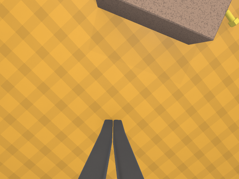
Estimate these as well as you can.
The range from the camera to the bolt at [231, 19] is 15.1 centimetres.
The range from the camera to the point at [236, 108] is 17.5 centimetres.
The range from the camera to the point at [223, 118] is 17.7 centimetres.
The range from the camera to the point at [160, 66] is 16.2 centimetres.
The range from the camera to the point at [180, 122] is 17.5 centimetres.
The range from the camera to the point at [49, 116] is 16.6 centimetres.
